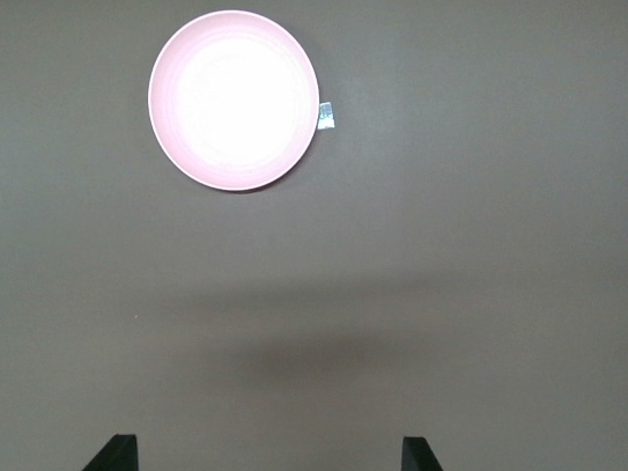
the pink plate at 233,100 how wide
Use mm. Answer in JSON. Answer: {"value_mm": 198}
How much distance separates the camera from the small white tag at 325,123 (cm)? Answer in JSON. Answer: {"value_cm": 53.5}
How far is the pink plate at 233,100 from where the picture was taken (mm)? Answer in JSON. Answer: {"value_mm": 529}
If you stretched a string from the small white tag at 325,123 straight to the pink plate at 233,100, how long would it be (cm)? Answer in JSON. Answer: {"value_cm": 11.3}
